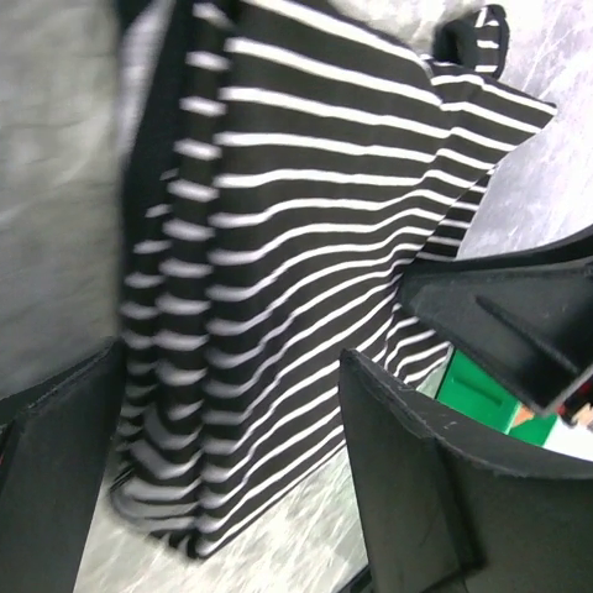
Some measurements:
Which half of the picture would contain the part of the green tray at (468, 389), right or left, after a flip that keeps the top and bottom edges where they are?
left
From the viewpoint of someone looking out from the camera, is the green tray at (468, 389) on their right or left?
right
